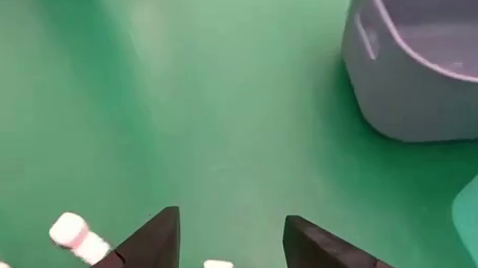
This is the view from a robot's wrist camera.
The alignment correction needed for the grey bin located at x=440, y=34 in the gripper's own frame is 5.6 inches right and 2.4 inches up.
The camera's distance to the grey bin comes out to 8.6 inches.
